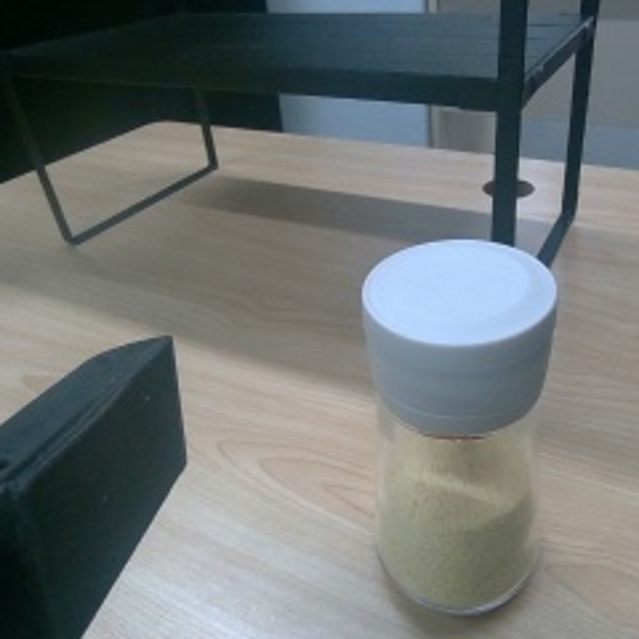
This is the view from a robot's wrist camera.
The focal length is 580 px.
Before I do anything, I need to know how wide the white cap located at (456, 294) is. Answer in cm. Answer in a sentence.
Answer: To fit around the white cap located at (456, 294), the fingers should spread 7.0 centimeters.
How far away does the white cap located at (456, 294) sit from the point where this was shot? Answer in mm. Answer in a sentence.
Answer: The depth of the white cap located at (456, 294) is 232 millimeters.
